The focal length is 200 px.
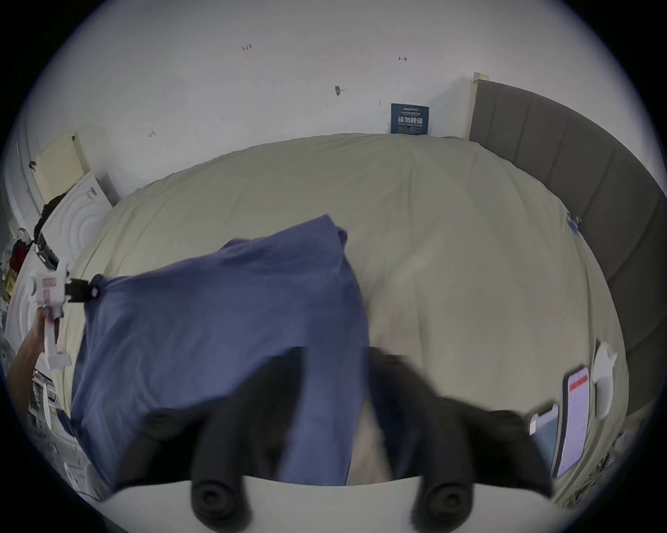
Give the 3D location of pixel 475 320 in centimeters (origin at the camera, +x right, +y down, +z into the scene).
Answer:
(16.0, 6.1, 18.0)

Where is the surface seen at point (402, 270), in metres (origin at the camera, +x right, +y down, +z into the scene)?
(0.084, 0.004, 0.230)

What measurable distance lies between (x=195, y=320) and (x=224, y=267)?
0.083m

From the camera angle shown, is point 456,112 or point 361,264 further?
point 456,112

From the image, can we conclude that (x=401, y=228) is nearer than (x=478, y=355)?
No

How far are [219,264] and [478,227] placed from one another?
0.397 meters

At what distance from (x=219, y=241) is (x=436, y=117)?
980 millimetres

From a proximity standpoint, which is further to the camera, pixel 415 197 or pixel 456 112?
pixel 456 112

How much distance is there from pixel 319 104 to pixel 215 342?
88.5 cm

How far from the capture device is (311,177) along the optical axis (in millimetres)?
401

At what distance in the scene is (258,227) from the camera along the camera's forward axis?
1.003 ft

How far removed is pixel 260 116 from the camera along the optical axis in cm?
65.1

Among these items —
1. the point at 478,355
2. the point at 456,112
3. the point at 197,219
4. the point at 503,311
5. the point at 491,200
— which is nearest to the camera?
the point at 478,355

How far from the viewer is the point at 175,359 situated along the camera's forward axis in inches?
7.34

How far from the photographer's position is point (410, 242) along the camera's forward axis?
0.255 meters

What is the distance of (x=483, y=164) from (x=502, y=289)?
0.435 metres

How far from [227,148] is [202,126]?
18.4 centimetres

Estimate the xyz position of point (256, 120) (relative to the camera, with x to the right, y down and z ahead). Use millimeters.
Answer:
(-339, -639, 664)

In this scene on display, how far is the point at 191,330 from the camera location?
0.206m

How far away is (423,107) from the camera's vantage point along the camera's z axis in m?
0.617

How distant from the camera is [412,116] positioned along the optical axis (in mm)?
661

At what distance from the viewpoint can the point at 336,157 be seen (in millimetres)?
471

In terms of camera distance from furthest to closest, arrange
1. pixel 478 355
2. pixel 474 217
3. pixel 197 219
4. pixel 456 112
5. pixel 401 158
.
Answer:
pixel 456 112 → pixel 401 158 → pixel 197 219 → pixel 474 217 → pixel 478 355
